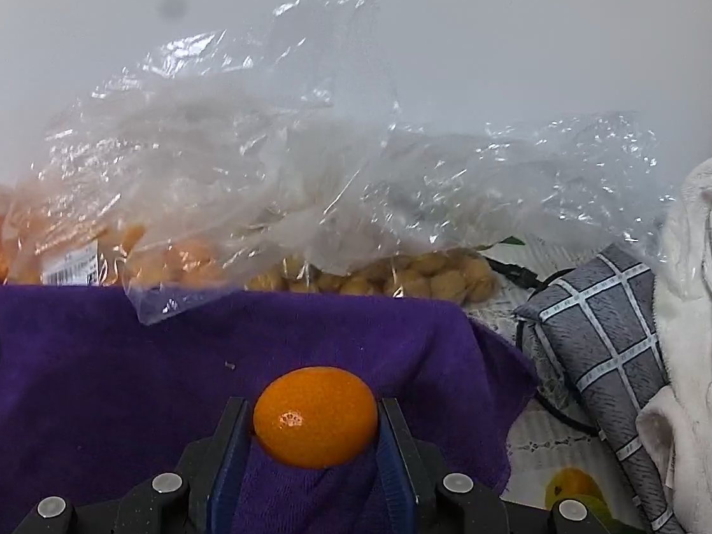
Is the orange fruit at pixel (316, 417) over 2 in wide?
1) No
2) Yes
1)
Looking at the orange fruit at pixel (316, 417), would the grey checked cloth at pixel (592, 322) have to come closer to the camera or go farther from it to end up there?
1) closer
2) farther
1)
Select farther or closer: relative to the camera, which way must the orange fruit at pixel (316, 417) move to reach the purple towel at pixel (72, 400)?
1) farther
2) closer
1)
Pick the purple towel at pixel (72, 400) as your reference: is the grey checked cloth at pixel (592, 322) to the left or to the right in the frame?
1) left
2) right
2)
